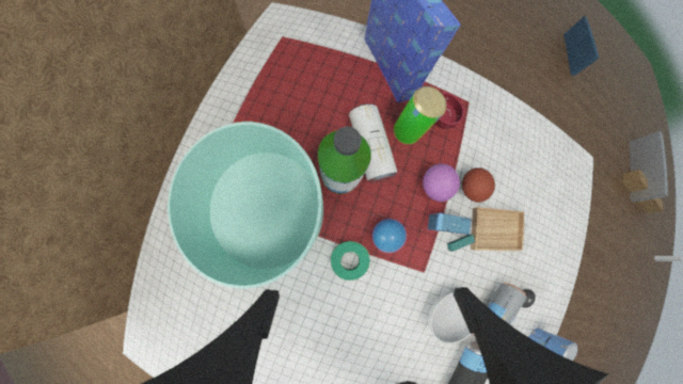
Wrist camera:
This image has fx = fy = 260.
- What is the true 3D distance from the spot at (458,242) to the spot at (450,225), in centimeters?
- 5 cm
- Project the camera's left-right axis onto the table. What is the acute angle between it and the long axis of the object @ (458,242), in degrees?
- 17 degrees
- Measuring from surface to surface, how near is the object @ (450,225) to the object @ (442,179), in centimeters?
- 2 cm
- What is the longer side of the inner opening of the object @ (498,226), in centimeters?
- 12 cm
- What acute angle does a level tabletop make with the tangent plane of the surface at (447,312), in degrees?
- 0 degrees
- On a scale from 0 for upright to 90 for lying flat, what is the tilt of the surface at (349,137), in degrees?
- 90 degrees
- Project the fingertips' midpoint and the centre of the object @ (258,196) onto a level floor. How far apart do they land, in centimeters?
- 15 cm
